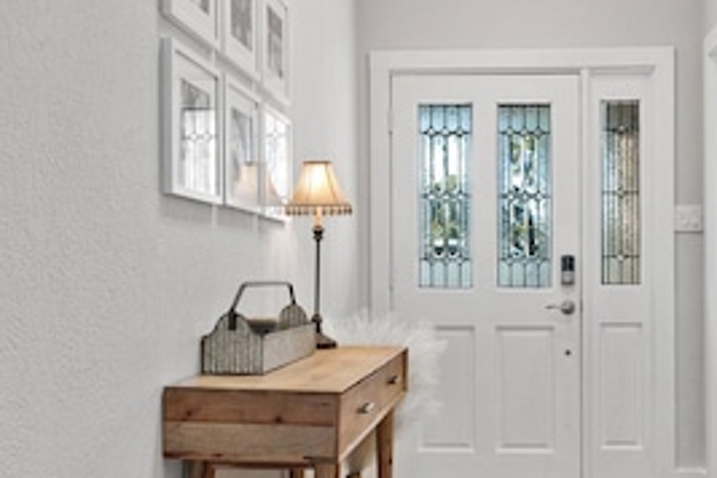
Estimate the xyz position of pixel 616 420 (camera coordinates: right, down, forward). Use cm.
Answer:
(123, 87, 440)

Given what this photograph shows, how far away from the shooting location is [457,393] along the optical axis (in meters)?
4.52

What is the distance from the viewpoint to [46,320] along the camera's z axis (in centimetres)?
154

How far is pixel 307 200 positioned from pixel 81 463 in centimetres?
140

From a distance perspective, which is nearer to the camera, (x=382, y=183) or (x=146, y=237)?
(x=146, y=237)

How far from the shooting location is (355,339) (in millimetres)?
3084

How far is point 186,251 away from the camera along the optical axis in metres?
2.18

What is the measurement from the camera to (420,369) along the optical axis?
3060 millimetres

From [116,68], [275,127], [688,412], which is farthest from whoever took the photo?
[688,412]

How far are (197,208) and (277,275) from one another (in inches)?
30.2

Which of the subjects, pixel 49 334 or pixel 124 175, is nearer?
pixel 49 334

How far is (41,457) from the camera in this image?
152 centimetres

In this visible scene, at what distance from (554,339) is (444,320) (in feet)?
1.76

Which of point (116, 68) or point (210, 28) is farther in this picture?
point (210, 28)

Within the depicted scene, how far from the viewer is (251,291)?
107 inches

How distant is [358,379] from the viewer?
7.00 ft

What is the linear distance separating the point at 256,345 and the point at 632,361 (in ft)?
8.88

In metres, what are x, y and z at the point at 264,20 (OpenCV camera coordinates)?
(-0.26, -0.63, 2.80)

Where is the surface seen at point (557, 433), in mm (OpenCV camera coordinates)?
(955, 933, 4439)

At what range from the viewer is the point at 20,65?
1.47 m

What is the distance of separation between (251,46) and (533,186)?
2199mm

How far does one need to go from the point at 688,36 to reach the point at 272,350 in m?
3.04

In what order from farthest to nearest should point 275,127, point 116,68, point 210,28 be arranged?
point 275,127
point 210,28
point 116,68
